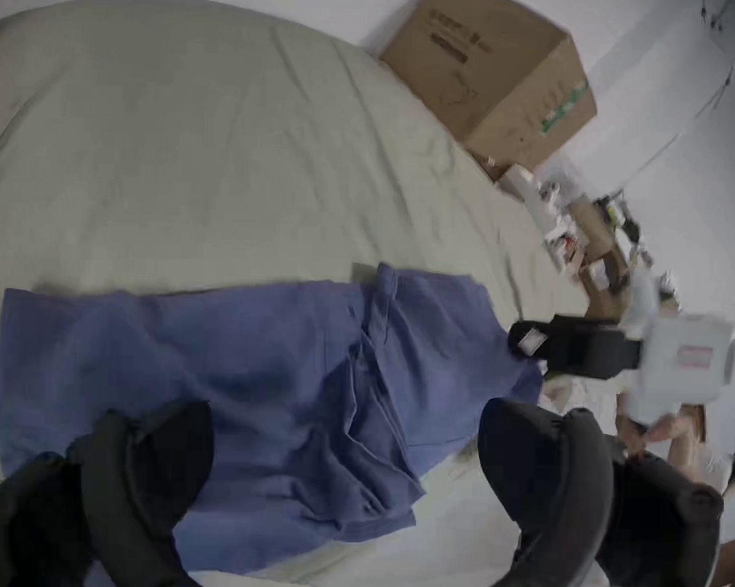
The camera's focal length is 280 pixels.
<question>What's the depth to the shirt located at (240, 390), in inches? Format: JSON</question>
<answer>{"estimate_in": 5.4}</answer>
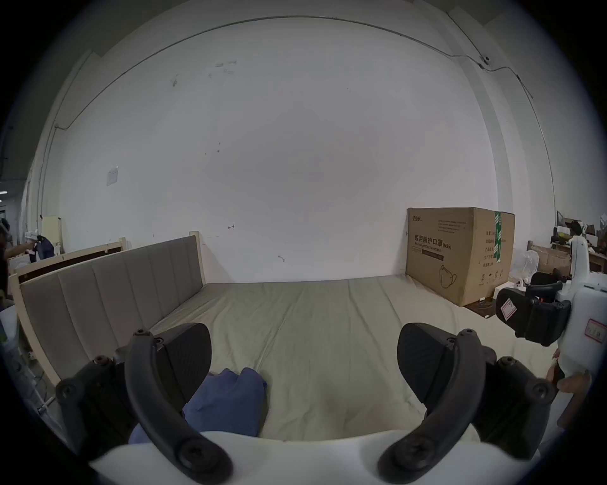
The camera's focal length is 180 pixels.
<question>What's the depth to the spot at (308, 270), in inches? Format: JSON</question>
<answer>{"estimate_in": 47.5}</answer>
